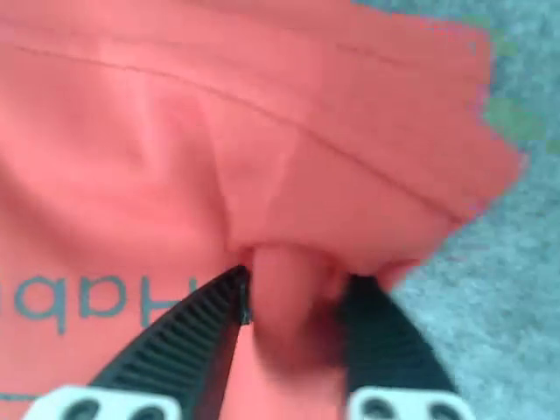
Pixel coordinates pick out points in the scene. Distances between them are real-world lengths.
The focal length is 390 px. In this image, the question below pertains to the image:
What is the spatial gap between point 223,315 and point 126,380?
30 mm

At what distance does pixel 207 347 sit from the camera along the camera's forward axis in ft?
0.31

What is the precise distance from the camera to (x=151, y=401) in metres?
0.07

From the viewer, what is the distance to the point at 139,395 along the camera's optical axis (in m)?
0.08

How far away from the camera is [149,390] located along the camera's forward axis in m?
0.08

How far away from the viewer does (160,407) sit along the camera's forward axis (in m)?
0.07

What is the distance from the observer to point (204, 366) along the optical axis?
8.8cm

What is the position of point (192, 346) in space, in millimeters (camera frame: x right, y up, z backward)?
(-23, -32, -93)

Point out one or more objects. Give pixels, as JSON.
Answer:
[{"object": "red shirt", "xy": [262, 132]}]

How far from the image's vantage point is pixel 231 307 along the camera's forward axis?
0.11m

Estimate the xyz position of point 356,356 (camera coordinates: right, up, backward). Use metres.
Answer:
(0.015, -0.033, -0.090)

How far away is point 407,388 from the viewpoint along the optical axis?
0.263 feet
